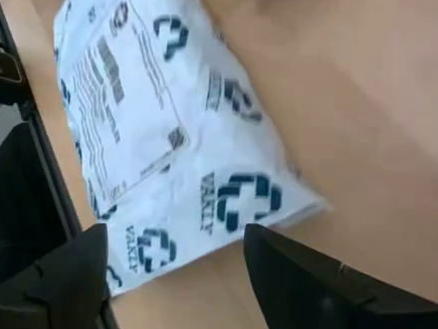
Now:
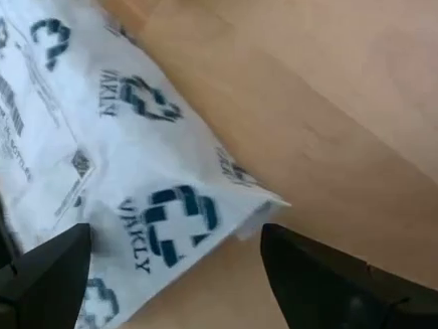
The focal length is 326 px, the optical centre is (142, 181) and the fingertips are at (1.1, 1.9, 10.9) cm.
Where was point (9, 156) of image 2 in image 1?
[100, 116]
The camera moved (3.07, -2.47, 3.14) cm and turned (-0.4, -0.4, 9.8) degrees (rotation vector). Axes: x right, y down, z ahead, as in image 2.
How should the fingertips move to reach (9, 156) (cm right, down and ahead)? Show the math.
Match in image 1: (100, 116)
Lens distortion: small
Without the rotation = (100, 116) rotated by (0.4, 0.4, -9.8) degrees = (92, 122)
Disparity in x = 92 - 9 = 83 px
Pixels from centre = 92 - 142 = -50 px
Depth = (focal length × move right - pixels from centre × move ahead) / disparity = (326 × 3.07 - (-50) × 3.14) / 83 = (1000.82 - (-157)) / 83 = 1157.82 / 83 = 13.9 cm
Right of the camera = (x - centre x) × depth / focal length = (9 - 142) × 13.9 / 326 = -5.7 cm
Down from the camera = (y - centre y) × depth / focal length = (156 - 181) × 13.9 / 326 = -1.1 cm
From the fingertips = (right, down, depth) - fingertips = (-5.7, -1.1, 13.9) - (1.1, 1.9, 10.9) = (-6.8, -3.0, 3.0) cm
Between the fingers? no
